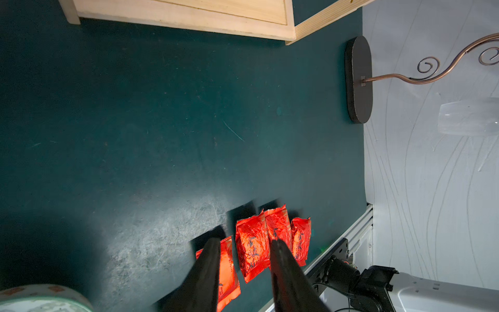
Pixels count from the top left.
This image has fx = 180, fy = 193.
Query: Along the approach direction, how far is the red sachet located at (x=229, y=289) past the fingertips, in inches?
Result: 3.1 in
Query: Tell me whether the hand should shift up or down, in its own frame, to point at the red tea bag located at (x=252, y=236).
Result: down
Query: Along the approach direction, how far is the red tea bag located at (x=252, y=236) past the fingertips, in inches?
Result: 4.7 in
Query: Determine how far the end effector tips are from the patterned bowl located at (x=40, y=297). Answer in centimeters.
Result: 14.6 cm
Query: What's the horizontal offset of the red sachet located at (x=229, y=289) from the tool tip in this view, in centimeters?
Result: left: 2.5 cm
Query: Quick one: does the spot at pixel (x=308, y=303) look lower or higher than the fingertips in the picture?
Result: lower
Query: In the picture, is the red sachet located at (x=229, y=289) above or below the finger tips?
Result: below
